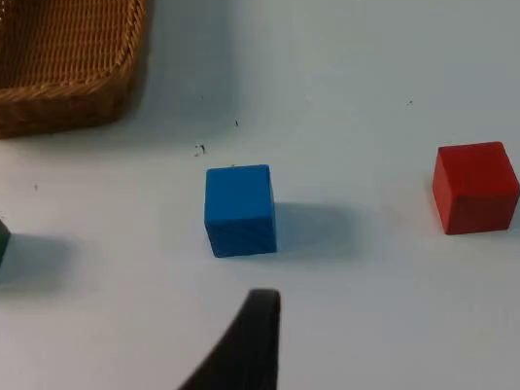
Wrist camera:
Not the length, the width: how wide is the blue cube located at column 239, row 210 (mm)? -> approx. 51 millimetres
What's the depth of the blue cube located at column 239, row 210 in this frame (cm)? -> approx. 43.5 centimetres
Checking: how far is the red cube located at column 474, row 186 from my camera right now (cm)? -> approx. 43.2 centimetres
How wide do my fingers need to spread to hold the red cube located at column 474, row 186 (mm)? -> approx. 70 millimetres
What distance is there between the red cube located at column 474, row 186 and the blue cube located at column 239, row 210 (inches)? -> approx. 6.8 inches
